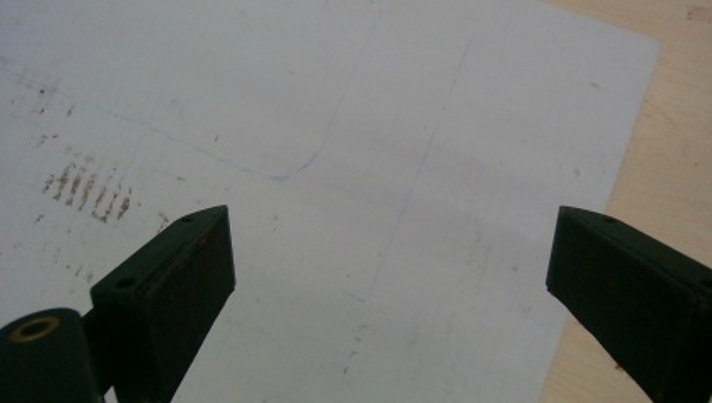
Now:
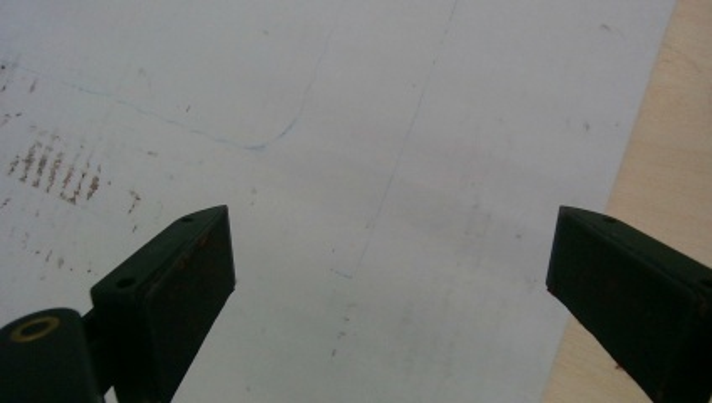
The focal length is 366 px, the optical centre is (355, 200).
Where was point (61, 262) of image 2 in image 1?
[90, 277]
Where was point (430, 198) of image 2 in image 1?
[437, 231]
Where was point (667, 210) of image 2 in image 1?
hidden
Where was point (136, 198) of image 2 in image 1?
[165, 220]
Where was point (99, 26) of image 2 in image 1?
[135, 57]
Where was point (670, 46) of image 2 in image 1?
[650, 103]
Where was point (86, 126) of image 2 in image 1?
[119, 150]
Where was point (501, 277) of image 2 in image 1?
[499, 305]
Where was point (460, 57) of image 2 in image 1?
[467, 104]
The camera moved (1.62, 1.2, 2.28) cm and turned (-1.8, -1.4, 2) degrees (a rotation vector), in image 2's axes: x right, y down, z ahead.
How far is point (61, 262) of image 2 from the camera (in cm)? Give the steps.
Same point in image 1: (90, 277)
Lens distortion: small
Without the rotation = (90, 277) rotated by (1.8, 1.4, -2) degrees = (108, 273)
Shift in x = 108 - 61 = 47 px
Pixels from centre = 108 - 355 = -247 px
Depth = (focal length · move right - pixels from centre · move ahead) / shift = (366 · 1.62 - (-247) · 2.28) / 47 = (592.92 - (-563.16)) / 47 = 1156.08 / 47 = 24.6 cm
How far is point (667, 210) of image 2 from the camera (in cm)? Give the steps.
Same point in image 1: hidden, so can't triangulate
Estimated depth ≈ 21.6 cm
